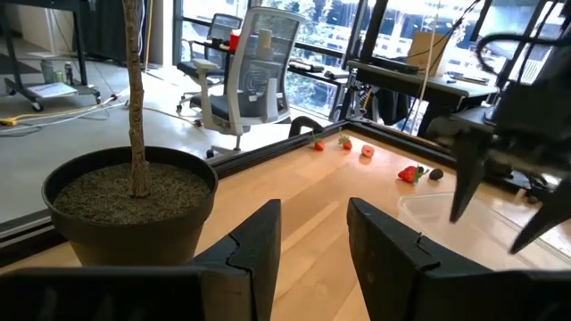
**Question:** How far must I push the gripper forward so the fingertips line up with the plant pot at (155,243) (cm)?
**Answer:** 7.7 centimeters

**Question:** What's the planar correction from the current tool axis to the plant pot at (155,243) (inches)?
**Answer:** 4.1 inches to the left, 2.7 inches down

